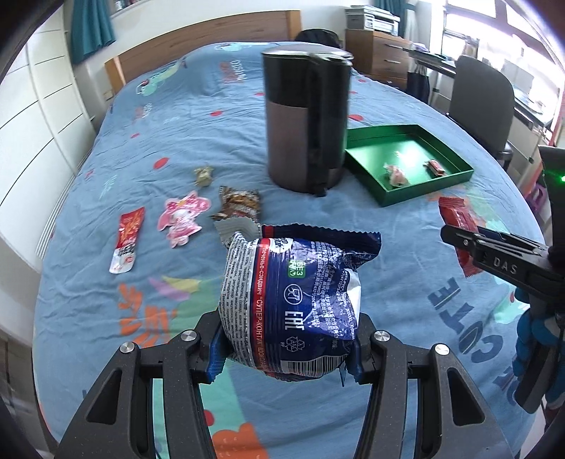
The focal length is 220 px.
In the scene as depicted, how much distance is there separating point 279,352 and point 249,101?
80.9 cm

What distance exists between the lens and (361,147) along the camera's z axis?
43.8 centimetres

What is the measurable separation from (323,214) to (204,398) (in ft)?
0.99

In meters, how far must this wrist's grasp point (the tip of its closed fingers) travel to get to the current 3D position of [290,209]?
0.22

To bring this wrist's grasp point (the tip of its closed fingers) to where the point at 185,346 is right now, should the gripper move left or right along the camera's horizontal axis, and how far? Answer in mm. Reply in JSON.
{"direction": "left", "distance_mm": 37}

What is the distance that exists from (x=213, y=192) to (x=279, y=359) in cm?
34.8

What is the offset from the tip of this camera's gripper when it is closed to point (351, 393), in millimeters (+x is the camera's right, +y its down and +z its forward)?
(73, 131, 50)

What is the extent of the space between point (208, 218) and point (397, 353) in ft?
1.07

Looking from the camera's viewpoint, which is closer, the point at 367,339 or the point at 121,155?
the point at 367,339

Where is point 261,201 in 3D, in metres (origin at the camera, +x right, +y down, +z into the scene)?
(-0.037, -0.061, 0.351)

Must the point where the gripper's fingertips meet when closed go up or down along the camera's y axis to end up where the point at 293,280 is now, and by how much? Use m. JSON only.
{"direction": "up", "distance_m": 0.020}

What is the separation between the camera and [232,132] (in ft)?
1.64

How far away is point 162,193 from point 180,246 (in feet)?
0.52

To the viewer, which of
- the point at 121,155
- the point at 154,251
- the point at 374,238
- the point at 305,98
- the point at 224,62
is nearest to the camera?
the point at 374,238

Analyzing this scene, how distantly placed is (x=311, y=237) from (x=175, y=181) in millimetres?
408

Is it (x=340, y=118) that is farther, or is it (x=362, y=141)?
(x=362, y=141)

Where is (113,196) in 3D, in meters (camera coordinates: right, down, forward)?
(-0.421, -0.103, 0.409)

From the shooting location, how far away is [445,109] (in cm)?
127.1

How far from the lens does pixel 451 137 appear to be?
0.47 metres

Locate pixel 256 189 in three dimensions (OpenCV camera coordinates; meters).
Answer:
(-0.047, -0.085, 0.368)

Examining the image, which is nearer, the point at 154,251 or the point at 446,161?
the point at 154,251

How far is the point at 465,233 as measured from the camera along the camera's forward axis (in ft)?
0.48

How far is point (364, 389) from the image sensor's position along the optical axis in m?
0.18

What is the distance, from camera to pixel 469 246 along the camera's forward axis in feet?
0.46

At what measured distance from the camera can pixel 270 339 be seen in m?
0.07

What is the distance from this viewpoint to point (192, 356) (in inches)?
2.65

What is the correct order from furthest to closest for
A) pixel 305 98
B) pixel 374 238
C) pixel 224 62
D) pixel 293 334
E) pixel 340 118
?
pixel 224 62, pixel 305 98, pixel 340 118, pixel 374 238, pixel 293 334
